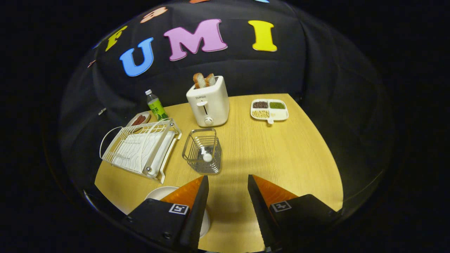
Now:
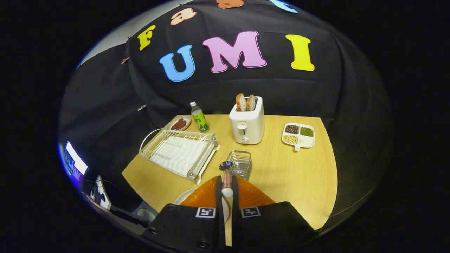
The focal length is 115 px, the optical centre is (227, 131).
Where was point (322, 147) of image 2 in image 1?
[298, 118]
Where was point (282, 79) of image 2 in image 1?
[243, 60]
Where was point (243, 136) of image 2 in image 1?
[206, 116]
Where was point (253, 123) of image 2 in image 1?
[214, 98]
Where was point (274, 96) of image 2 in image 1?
[237, 76]
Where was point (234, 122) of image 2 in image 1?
[192, 99]
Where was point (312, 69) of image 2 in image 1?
[274, 49]
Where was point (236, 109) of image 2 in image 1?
[194, 88]
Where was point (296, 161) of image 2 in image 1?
[274, 136]
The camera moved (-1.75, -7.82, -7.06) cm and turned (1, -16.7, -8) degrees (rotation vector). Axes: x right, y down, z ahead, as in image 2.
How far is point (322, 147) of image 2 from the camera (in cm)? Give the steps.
Match in image 1: (298, 118)
Lens distortion: too large to triangulate
Estimated depth ≈ 36.6 cm
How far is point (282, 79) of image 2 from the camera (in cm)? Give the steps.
Match in image 1: (243, 60)
Lens distortion: too large to triangulate
Estimated depth ≈ 56.0 cm
